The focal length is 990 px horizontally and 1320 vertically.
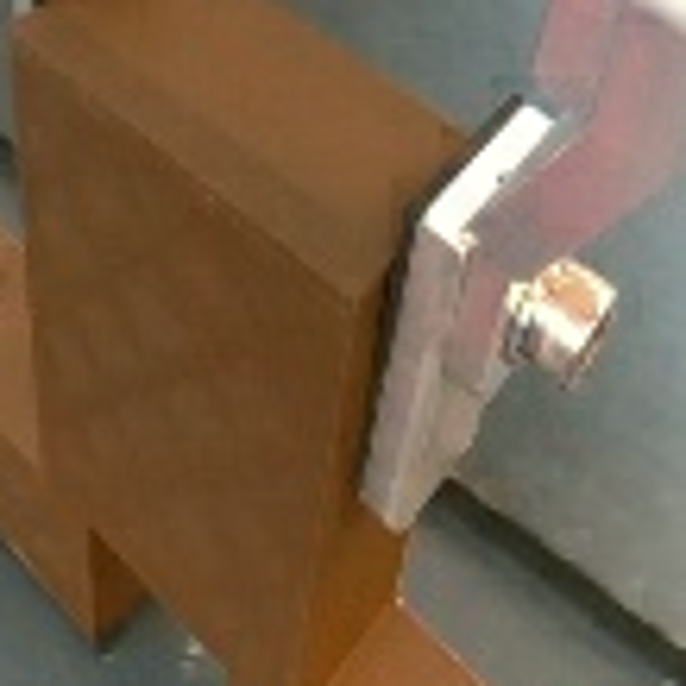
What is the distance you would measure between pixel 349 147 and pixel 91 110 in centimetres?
3.6

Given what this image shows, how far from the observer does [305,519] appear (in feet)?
0.466

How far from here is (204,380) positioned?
5.71 inches

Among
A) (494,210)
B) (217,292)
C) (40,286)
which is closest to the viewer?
(494,210)

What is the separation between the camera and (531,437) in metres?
0.234

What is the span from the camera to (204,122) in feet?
0.453

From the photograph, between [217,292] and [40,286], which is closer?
[217,292]

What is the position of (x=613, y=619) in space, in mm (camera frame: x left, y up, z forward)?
(-59, -46, 226)

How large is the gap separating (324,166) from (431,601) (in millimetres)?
108

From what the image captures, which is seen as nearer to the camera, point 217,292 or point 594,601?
point 217,292

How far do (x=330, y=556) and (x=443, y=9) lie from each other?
128mm

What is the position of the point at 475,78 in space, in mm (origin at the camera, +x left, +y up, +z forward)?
(-29, 45, 243)

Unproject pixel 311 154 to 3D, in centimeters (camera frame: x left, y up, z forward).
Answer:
(0.5, 1.9, 13.7)

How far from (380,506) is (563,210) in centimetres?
4.5

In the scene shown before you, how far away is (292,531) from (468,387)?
0.033m

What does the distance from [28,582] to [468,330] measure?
129 millimetres

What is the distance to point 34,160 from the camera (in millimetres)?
152

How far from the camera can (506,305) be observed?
118mm

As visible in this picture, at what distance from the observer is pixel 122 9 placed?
0.151 metres

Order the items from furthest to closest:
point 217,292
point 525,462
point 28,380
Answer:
1. point 525,462
2. point 28,380
3. point 217,292

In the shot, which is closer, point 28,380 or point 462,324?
point 462,324

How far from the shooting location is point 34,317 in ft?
0.551

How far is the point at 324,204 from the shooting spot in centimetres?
13.1
